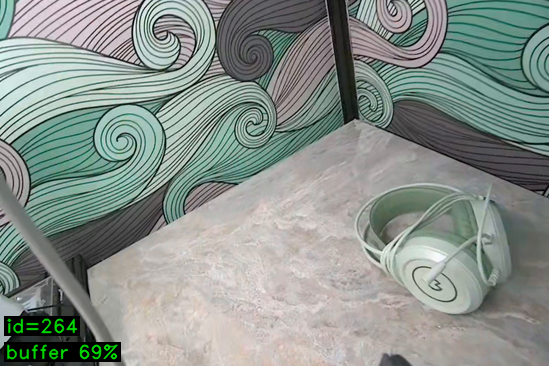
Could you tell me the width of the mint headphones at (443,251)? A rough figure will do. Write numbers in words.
one hundred fifty-one millimetres
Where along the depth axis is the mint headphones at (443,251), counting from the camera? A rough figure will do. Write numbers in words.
four hundred twenty-seven millimetres
